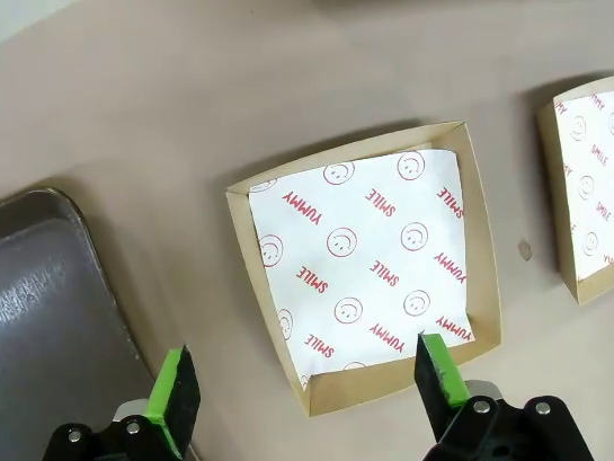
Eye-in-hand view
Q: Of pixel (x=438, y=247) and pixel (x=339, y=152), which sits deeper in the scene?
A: Of pixel (x=438, y=247) and pixel (x=339, y=152), the one sitting further away is pixel (x=438, y=247).
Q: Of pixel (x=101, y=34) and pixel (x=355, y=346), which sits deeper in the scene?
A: Of pixel (x=101, y=34) and pixel (x=355, y=346), the one sitting further away is pixel (x=355, y=346).
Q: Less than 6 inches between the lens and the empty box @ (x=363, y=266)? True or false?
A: False
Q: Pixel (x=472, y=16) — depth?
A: Pixel (x=472, y=16) has a depth from the camera of 8.6 inches.
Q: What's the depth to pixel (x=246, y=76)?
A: Pixel (x=246, y=76) has a depth from the camera of 8.4 inches.
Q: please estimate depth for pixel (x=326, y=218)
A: The range from the camera to pixel (x=326, y=218) is 9.2 inches.
